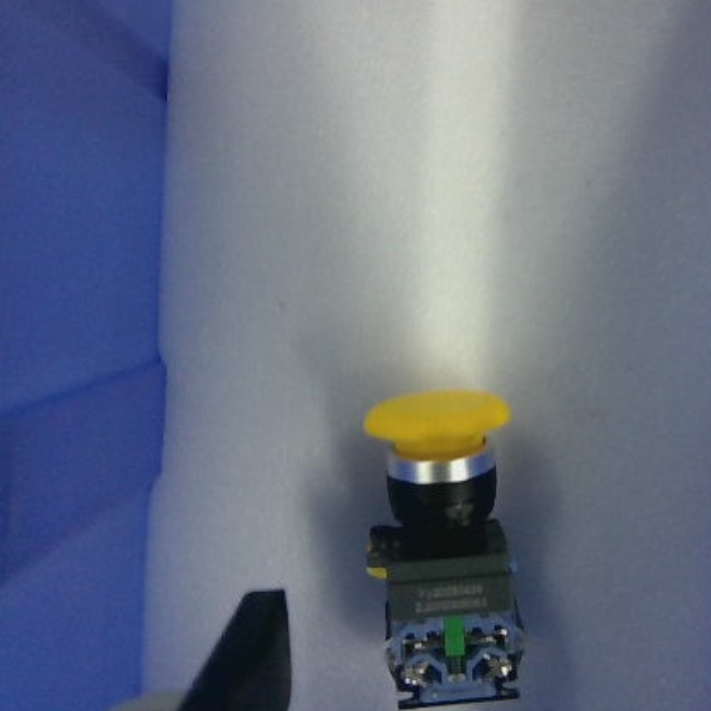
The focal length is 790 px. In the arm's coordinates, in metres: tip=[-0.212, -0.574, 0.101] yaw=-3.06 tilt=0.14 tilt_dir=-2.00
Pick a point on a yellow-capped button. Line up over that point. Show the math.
Yellow-capped button: at (442, 425)
Spot straight below the gripper: (501, 544)
Gap right in the image ≈ -0.014 m
Gap up in the image ≈ 0.031 m
Image right, in the arm's axes = (cos(yaw), sin(yaw)) = (cos(-3.06), sin(-3.06)) = (-0.997, -0.082)
Image up, in the arm's axes = (-sin(yaw), cos(yaw)) = (0.082, -0.997)
Move = gap right * image right + gap up * image up = -0.014 * (-0.997, -0.082) + 0.031 * (0.082, -0.997) = (0.017, -0.030) m
Goal = tip + move = (-0.212, -0.574) + (0.017, -0.030) = (-0.195, -0.604) m
Distance to move = sqrt(0.017^2 + (-0.030)^2) = 0.034 m
Lined up before the move (within 0.02 m)? 0.034 >= 0.02, so no
